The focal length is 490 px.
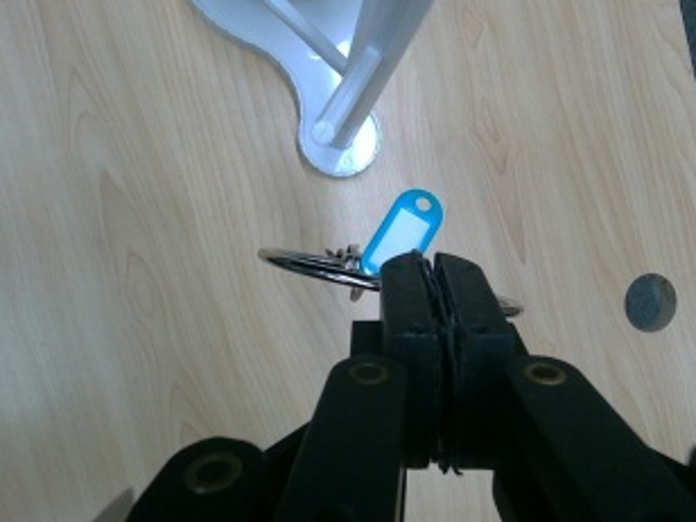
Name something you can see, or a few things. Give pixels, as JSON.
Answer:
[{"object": "blue tag", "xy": [403, 229]}, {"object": "ring", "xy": [301, 263]}]

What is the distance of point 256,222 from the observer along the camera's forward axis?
356 mm

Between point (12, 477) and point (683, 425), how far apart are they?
0.520 metres

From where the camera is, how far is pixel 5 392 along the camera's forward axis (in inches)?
13.46

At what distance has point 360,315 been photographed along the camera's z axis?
0.366m

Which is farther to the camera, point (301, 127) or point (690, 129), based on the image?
point (690, 129)

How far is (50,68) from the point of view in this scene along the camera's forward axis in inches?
13.29

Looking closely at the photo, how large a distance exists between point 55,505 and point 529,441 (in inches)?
15.36

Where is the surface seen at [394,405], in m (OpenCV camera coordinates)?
(0.006, 0.019, 0.065)

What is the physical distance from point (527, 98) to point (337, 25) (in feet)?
0.510

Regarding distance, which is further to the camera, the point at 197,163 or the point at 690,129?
the point at 690,129

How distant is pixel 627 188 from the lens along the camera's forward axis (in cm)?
39.0

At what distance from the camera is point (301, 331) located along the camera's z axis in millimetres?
362

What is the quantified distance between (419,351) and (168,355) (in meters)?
0.309

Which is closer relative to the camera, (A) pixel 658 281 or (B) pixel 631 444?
(B) pixel 631 444

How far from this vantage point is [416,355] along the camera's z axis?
3.10 inches

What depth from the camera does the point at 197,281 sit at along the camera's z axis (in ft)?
1.157

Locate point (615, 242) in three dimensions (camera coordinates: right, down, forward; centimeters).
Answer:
(22.1, -1.5, 39.0)
